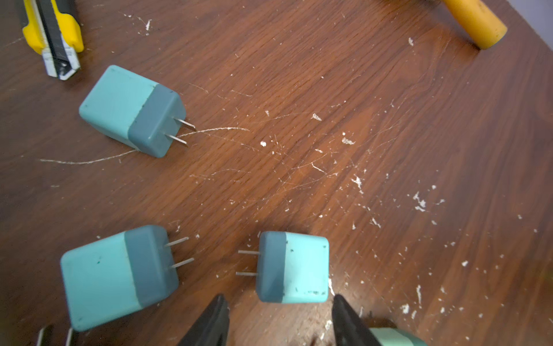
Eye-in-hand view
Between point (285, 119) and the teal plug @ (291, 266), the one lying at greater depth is point (285, 119).
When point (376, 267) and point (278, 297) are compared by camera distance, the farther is point (376, 267).
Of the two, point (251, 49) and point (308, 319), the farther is point (251, 49).
